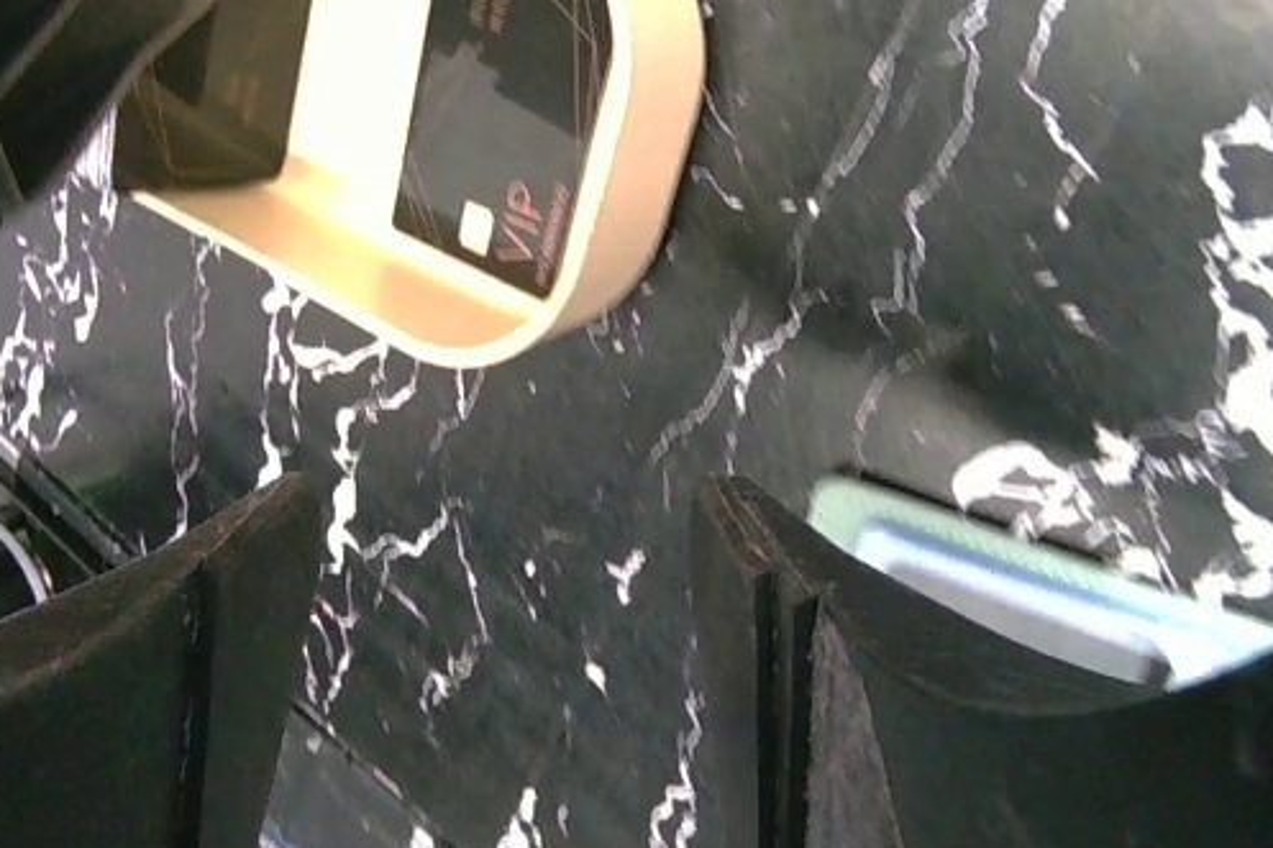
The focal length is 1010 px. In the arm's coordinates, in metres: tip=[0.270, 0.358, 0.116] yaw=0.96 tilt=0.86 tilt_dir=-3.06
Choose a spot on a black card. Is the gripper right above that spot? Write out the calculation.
Black card: pixel (518, 29)
Where the gripper would land: (767, 366)
Error right in the image ≈ -0.062 m
Error up in the image ≈ 0.073 m
Image right, in the arm's axes = (cos(yaw), sin(yaw)) = (cos(0.96), sin(0.96)) = (0.574, 0.819)
Image up, in the arm's axes = (-sin(yaw), cos(yaw)) = (-0.819, 0.574)
Move = error right * image right + error up * image up = -0.062 * (0.574, 0.819) + 0.073 * (-0.819, 0.574) = (-0.095, -0.009) m
Target = tip + move = (0.270, 0.358) + (-0.095, -0.009) = (0.175, 0.349) m
Distance to move = sqrt((-0.095)^2 + (-0.009)^2) = 0.095 m
Lined up (within 0.02 m)? 0.095 >= 0.02, so no
